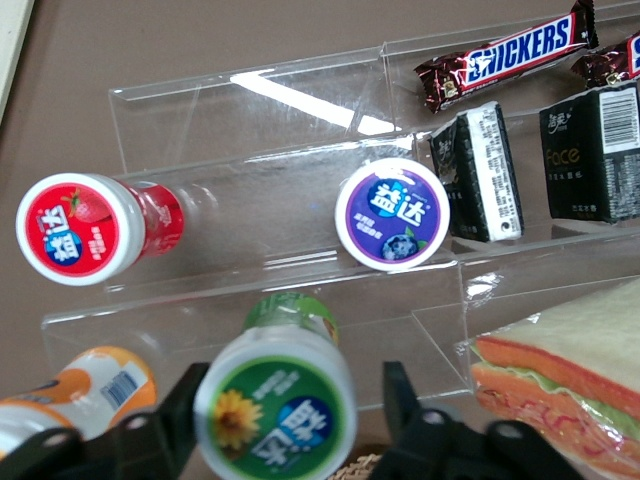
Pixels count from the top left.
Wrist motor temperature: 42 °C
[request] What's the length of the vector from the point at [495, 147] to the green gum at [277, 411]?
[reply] Roughly 17.3 cm
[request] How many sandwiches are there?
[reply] Just one
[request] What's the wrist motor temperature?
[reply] The wrist motor is at 42 °C.
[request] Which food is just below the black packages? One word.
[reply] Sandwich
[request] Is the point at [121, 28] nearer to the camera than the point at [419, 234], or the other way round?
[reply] The point at [419, 234]
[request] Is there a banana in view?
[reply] No, there isn't
